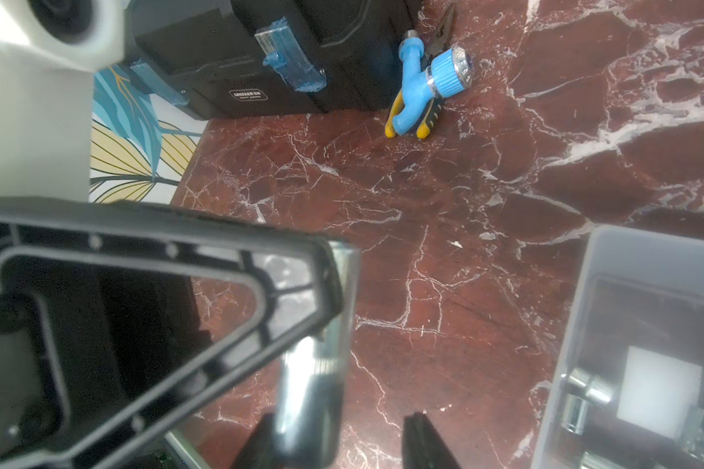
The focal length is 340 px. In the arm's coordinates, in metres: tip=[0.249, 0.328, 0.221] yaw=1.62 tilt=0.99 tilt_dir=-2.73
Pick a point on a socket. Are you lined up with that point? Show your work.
Socket: pixel (317, 384)
Spot straight below the gripper: (342, 429)
Error right in the picture ≈ 0.008 m (as if seen from straight overhead; perspective puts the point's pixel left of the landing spot)
Error up in the picture ≈ 0.010 m
Picture right, in the arm's axes = (cos(yaw), sin(yaw)) = (cos(1.62), sin(1.62)) = (-0.049, 0.999)
Picture up, in the arm's axes = (-sin(yaw), cos(yaw)) = (-0.999, -0.049)
Move = error right × picture right + error up × picture up = 0.008 × (-0.049, 0.999) + 0.010 × (-0.999, -0.049) = (-0.010, 0.008) m
Target = tip + move = (0.249, 0.328) + (-0.010, 0.008) = (0.239, 0.336) m
Distance to move = √((-0.010)² + 0.008²) = 0.013 m
Lined up (within 0.02 m)? 0.013 < 0.02, so yes
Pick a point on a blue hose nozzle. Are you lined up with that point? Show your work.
Blue hose nozzle: pixel (426, 82)
Spot straight below the gripper: (342, 429)
Error right in the picture ≈ 0.009 m
Error up in the picture ≈ 0.274 m
Picture right, in the arm's axes = (cos(yaw), sin(yaw)) = (cos(1.62), sin(1.62)) = (-0.049, 0.999)
Picture up, in the arm's axes = (-sin(yaw), cos(yaw)) = (-0.999, -0.049)
Move = error right × picture right + error up × picture up = 0.009 × (-0.049, 0.999) + 0.274 × (-0.999, -0.049) = (-0.274, -0.004) m
Target = tip + move = (0.249, 0.328) + (-0.274, -0.004) = (-0.025, 0.324) m
Distance to move = √((-0.274)² + (-0.004)²) = 0.274 m
Lined up (within 0.02 m)? 0.274 ≥ 0.02, so no
